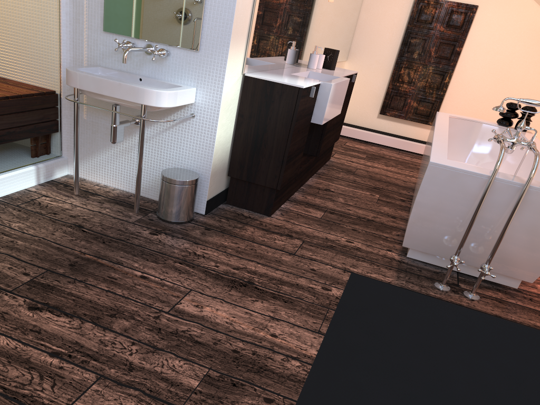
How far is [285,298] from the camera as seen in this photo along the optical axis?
2.21 m

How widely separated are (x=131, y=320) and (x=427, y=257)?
1.73 meters

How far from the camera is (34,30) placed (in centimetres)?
256

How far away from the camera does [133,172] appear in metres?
2.97

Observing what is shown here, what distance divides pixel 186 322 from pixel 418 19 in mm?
4613

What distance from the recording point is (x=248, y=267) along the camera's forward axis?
94.7 inches

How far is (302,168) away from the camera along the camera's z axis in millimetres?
3524

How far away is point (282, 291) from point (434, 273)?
992 millimetres

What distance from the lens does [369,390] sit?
0.60 meters

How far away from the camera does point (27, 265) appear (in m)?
2.09

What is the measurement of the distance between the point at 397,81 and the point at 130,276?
4332 millimetres

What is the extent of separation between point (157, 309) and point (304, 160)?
2.06 m

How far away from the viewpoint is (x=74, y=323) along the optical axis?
1798 millimetres

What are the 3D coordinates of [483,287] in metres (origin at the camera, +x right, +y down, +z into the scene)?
(1.21, 0.37, 2.65)

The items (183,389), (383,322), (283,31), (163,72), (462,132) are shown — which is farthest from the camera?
(462,132)

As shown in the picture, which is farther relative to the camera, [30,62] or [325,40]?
[325,40]

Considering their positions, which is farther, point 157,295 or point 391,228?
point 391,228

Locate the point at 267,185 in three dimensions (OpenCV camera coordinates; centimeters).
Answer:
(-2, -23, 296)

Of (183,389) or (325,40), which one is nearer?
(183,389)

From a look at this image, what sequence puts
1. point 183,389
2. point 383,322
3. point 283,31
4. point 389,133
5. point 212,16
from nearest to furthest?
point 383,322
point 183,389
point 212,16
point 283,31
point 389,133

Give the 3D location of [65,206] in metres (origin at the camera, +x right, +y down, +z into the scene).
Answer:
(-1.17, -0.08, 2.69)

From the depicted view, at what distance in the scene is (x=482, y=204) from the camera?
2314 mm

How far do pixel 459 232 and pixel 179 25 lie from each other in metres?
1.88
